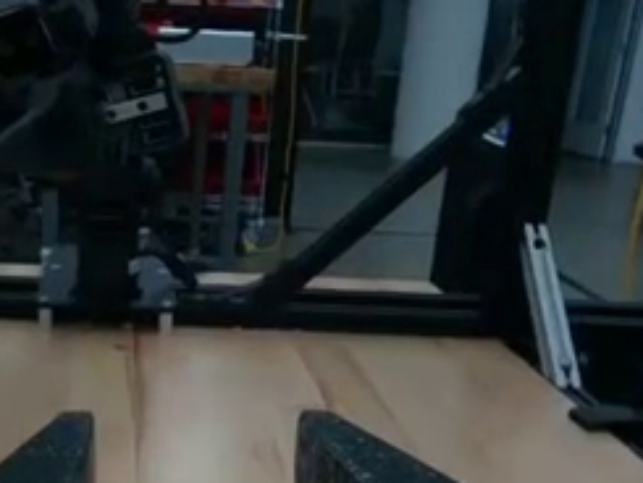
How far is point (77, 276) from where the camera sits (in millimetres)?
735

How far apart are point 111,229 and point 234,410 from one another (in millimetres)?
226

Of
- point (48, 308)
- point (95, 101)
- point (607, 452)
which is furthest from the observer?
point (48, 308)

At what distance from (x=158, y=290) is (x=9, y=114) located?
31.1cm

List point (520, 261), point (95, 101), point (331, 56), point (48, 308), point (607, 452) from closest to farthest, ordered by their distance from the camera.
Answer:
point (95, 101) < point (607, 452) < point (48, 308) < point (520, 261) < point (331, 56)

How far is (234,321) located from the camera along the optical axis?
2.573 ft

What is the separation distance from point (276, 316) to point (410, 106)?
184.88 inches

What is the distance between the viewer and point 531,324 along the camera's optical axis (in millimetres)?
799

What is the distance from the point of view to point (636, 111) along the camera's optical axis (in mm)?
5671

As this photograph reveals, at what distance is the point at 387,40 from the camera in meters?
5.355

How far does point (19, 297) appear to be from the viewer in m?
0.746

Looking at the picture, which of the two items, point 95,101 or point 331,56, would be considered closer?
point 95,101

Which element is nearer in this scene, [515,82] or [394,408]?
[394,408]

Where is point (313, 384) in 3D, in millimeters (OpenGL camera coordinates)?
(-8, -112, -670)

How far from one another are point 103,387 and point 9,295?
0.657 ft

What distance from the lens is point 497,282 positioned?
0.846m

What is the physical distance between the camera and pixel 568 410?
0.682 m

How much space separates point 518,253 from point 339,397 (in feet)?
0.848

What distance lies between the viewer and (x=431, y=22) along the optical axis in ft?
17.507

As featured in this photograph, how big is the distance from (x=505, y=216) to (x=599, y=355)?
0.519 feet

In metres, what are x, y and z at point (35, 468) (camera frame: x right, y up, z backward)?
(-0.029, -0.023, -0.081)

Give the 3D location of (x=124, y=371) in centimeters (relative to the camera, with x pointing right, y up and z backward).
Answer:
(-15.2, -10.1, -64.4)

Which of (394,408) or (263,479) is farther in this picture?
(394,408)
